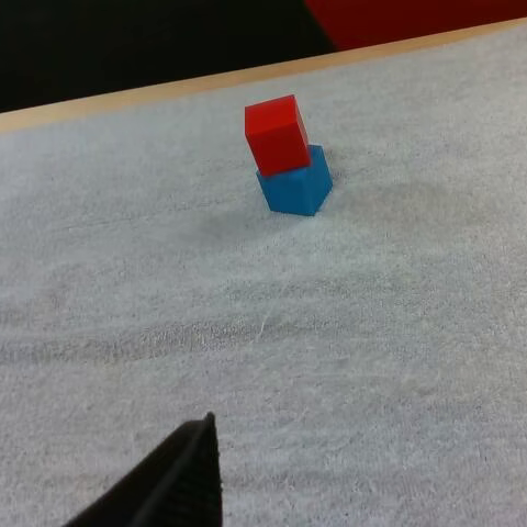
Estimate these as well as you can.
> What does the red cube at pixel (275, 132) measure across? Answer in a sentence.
To grasp the red cube at pixel (275, 132), the gripper must open about 0.041 m.
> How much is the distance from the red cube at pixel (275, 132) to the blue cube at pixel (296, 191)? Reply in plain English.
Straight-line distance, the red cube at pixel (275, 132) to the blue cube at pixel (296, 191): 0.051 m.
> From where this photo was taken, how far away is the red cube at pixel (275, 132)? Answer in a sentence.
From where the picture was taken, the red cube at pixel (275, 132) is about 0.475 m away.
